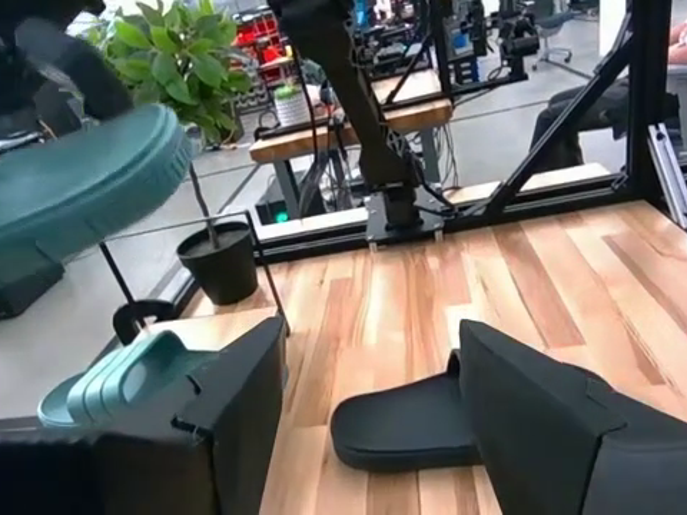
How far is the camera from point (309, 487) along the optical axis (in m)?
0.418

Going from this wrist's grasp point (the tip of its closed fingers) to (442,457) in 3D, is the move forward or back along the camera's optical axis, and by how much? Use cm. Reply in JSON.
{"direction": "forward", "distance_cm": 28.2}

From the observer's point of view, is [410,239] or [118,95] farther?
[410,239]

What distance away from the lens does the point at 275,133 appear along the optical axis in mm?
2146

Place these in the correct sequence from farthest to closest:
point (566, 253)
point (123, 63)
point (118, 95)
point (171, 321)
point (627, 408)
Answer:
1. point (171, 321)
2. point (566, 253)
3. point (123, 63)
4. point (118, 95)
5. point (627, 408)

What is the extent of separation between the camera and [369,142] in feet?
2.343

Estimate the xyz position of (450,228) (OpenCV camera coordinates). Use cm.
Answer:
(18.1, -5.0, 79.5)

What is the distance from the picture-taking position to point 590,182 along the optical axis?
802 millimetres

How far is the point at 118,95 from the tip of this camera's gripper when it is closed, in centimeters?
23.5

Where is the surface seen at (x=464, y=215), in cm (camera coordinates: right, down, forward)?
(20.5, -7.2, 79.0)

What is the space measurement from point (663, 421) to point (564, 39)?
19.109ft

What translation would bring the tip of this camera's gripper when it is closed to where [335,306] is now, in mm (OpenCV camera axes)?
(-20, 52, 572)

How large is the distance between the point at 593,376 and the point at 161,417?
47.1cm

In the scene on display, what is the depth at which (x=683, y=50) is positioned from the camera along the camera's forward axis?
6.993ft

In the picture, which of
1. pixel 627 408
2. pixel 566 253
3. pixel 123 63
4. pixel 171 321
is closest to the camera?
pixel 627 408

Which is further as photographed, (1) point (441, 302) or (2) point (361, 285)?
(2) point (361, 285)

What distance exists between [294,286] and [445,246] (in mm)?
258

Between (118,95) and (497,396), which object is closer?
(497,396)

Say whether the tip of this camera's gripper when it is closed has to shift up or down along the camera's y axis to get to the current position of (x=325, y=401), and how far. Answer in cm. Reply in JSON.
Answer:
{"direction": "down", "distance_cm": 13.9}

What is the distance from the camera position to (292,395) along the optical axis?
532 millimetres

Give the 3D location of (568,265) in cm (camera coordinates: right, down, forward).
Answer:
(30.4, 1.1, 62.8)

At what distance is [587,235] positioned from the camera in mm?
689

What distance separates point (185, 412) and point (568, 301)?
1.907ft

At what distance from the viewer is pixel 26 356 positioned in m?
2.833

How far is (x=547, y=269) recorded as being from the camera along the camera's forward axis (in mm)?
633

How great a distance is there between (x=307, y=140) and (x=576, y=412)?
1.971 m

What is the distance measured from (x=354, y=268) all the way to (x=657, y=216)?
461 mm
